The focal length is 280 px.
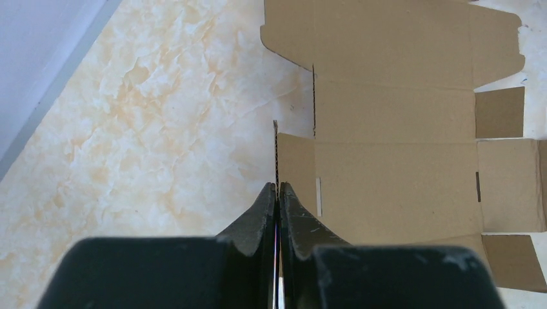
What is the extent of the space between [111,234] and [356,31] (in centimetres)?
36.6

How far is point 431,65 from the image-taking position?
0.26 metres

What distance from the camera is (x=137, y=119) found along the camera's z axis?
1.131 feet

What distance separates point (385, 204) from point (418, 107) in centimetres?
9.3

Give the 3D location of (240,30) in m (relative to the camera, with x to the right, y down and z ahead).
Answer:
(-0.043, -0.144, 0.321)

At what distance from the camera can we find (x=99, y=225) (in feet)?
1.16

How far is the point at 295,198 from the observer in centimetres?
12.1

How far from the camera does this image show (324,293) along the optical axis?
0.100ft

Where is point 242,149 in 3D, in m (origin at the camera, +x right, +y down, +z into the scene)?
(-0.040, -0.005, 0.320)

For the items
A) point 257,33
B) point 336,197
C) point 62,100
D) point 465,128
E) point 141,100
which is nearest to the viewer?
point 336,197

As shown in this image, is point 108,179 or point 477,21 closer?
point 477,21

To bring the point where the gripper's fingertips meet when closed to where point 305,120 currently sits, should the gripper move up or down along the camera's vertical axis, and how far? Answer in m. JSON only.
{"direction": "up", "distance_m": 0.056}

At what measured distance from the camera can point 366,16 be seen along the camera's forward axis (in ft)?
0.79

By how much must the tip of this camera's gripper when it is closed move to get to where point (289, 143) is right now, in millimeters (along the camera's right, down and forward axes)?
(7, -26, 28)

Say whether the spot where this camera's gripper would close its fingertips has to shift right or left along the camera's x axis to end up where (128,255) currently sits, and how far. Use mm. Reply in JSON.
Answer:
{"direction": "left", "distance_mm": 18}

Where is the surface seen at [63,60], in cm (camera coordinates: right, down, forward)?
(-28.5, -12.5, 36.6)

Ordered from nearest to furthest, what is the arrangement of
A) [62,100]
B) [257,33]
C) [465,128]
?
[465,128] < [257,33] < [62,100]

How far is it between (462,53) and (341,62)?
0.13 meters

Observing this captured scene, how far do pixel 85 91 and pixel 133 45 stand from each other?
9.0 centimetres

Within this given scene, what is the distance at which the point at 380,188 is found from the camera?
23.2 centimetres

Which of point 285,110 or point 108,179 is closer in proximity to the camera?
point 285,110

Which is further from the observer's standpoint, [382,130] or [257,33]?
[257,33]

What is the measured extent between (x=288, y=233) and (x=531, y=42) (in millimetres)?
331

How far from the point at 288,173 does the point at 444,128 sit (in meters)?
0.17

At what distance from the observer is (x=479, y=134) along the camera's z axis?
0.26m

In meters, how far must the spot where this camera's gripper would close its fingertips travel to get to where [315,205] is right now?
0.06

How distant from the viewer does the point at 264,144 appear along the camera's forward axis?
31.5 centimetres
